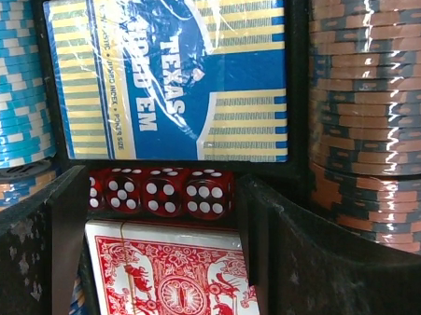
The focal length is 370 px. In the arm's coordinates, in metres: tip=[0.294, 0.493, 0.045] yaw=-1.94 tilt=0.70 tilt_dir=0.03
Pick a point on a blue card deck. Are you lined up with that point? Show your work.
Blue card deck: at (166, 66)
Spot straight below the gripper: (163, 181)
Offset right in the image ~ 0.005 m
Offset up in the image ~ 0.046 m
Image right, in the arm's axes = (cos(yaw), sin(yaw)) = (cos(-1.94), sin(-1.94)) = (-0.361, -0.933)
Image up, in the arm's axes = (-sin(yaw), cos(yaw)) = (0.933, -0.361)
Move = offset right * image right + offset up * image up = 0.005 * (-0.361, -0.933) + 0.046 * (0.933, -0.361) = (0.041, -0.021) m
New position = tip + move = (0.294, 0.493) + (0.041, -0.021) = (0.335, 0.472) m
Length of the move = sqrt(0.041**2 + (-0.021)**2) = 0.046 m
Lined up (within 0.02 m)? 0.046 >= 0.02, so no
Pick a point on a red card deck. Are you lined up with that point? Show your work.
Red card deck: at (175, 290)
Spot straight below the gripper: (163, 181)
Offset right in the image ~ 0.003 m
Offset up in the image ~ -0.052 m
Image right, in the arm's axes = (cos(yaw), sin(yaw)) = (cos(-1.94), sin(-1.94)) = (-0.361, -0.933)
Image up, in the arm's axes = (-sin(yaw), cos(yaw)) = (0.933, -0.361)
Move = offset right * image right + offset up * image up = 0.003 * (-0.361, -0.933) + (-0.052) * (0.933, -0.361) = (-0.050, 0.016) m
New position = tip + move = (0.294, 0.493) + (-0.050, 0.016) = (0.244, 0.509) m
Length of the move = sqrt((-0.050)**2 + 0.016**2) = 0.052 m
Lined up (within 0.02 m)? 0.052 >= 0.02, so no
